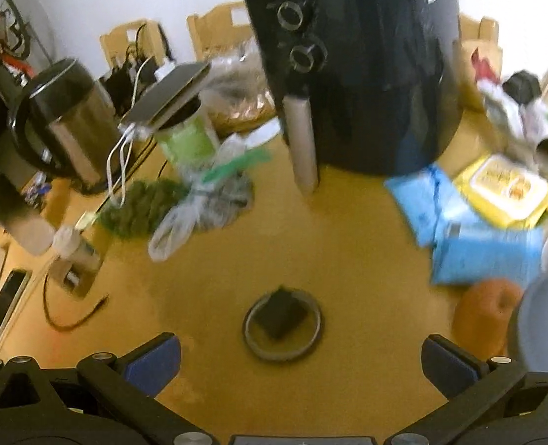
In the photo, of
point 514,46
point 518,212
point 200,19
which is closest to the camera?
point 518,212

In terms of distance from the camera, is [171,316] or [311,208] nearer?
[171,316]

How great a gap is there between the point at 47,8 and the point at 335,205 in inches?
77.73

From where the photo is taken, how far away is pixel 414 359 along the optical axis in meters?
0.327

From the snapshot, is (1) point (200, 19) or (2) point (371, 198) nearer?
(2) point (371, 198)

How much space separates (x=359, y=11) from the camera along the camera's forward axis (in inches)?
12.74

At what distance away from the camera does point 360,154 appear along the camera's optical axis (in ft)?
1.573

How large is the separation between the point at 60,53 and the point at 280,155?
1841 millimetres

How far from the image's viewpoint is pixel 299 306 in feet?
1.204

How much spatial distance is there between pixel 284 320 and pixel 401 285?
0.441 ft

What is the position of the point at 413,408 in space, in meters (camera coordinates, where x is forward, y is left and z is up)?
(0.296, -0.128, -0.173)

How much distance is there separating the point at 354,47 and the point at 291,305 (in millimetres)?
279

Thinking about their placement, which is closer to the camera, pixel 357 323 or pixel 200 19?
pixel 357 323

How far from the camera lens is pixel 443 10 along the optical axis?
34.4cm

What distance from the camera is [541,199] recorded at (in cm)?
34.1

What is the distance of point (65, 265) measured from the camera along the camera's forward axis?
496 millimetres

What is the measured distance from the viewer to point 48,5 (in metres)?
1.425

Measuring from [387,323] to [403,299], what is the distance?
0.033 metres

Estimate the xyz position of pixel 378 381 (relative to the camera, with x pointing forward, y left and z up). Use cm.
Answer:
(32.5, -10.0, -15.4)

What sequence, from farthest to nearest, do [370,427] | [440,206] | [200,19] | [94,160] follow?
[200,19] → [94,160] → [440,206] → [370,427]

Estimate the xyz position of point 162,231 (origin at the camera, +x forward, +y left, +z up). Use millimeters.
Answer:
(521, 162, -11)

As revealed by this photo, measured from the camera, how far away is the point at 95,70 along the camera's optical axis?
148.8 centimetres

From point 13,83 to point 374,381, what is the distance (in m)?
2.414
